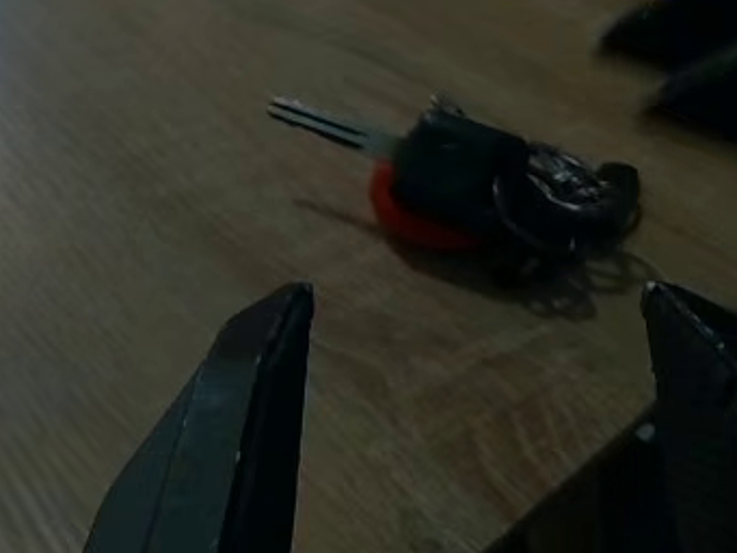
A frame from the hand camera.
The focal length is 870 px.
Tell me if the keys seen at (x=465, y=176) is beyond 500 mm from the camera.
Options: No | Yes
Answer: No
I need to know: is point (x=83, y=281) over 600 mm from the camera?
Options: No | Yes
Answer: No
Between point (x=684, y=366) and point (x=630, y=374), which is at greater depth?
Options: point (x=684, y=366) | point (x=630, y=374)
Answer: point (x=630, y=374)
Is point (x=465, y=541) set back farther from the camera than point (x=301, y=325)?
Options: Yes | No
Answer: Yes
